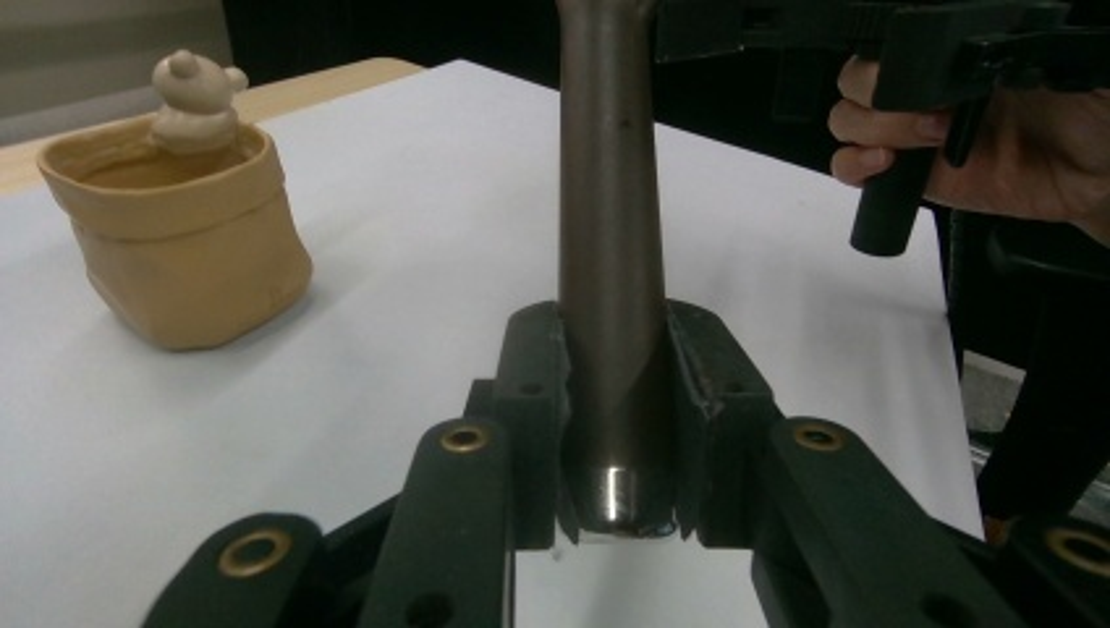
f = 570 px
**Question:** What's your best estimate of how long the dark handle is? A rough figure will do.
**Answer:** Maybe 0.05 m.

**Question:** Quick one: is the dark handle under 0.046 m wide? Yes or no?
**Answer:** Yes

**Question:** How far back from the lens is the dark handle? A rough figure will do.
**Answer:** That's 0.25 m.

